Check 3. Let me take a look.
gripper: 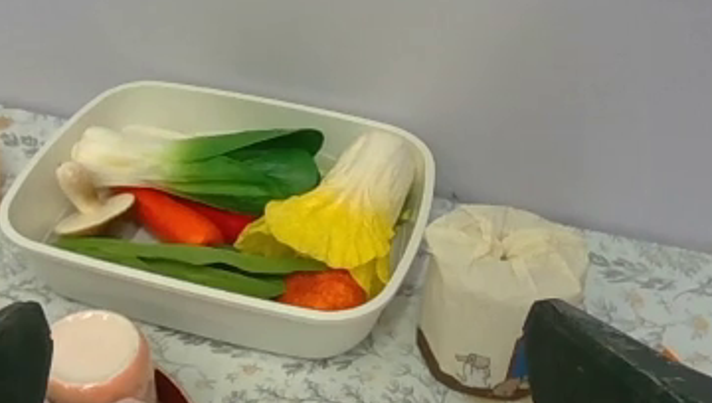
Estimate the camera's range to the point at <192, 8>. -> 84.2 cm
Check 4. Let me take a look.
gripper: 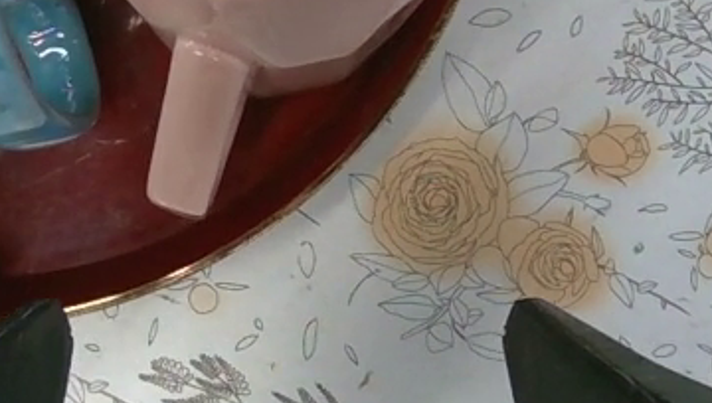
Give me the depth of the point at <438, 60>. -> 26.0 cm
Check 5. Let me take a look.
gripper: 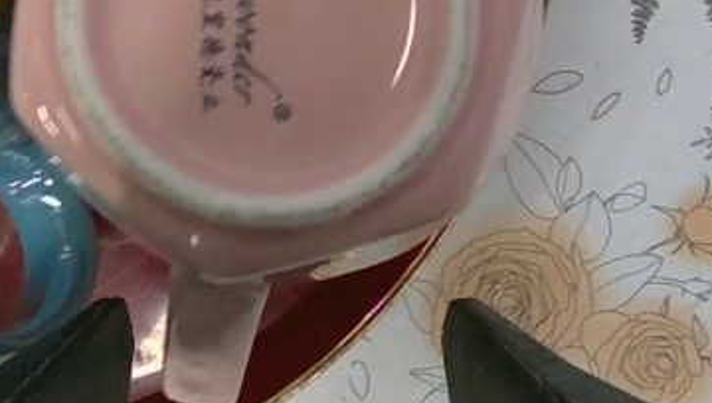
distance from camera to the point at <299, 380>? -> 19.5 cm
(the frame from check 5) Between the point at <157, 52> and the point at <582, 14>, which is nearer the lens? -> the point at <157, 52>
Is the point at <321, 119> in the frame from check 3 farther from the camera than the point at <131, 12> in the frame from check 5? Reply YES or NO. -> YES
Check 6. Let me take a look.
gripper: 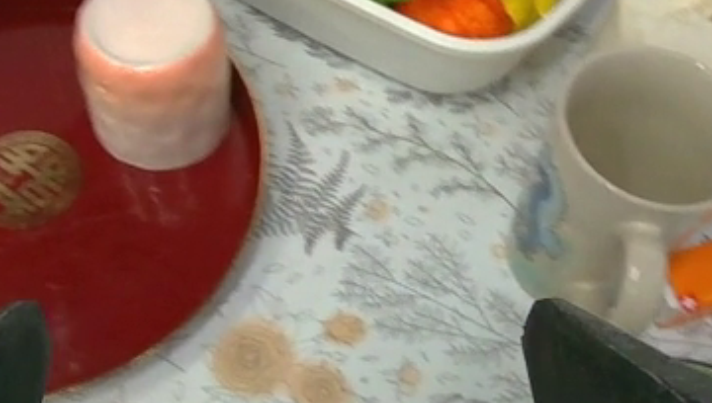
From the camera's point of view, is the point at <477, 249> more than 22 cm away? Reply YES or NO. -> YES
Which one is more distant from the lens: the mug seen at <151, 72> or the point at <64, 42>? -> the point at <64, 42>
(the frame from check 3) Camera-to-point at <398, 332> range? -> 74.6 cm
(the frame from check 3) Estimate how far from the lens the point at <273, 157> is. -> 79.4 cm
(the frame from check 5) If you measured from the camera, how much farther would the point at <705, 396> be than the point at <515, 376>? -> 12.7 cm
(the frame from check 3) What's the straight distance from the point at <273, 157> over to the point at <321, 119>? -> 7.5 cm
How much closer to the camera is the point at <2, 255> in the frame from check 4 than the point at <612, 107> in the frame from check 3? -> 55.3 cm
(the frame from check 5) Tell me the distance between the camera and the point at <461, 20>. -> 9.8 cm
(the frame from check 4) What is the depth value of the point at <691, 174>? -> 27.0 cm
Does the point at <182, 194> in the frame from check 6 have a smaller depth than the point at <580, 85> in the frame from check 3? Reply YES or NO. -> YES
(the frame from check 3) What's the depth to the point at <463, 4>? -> 77.1 cm
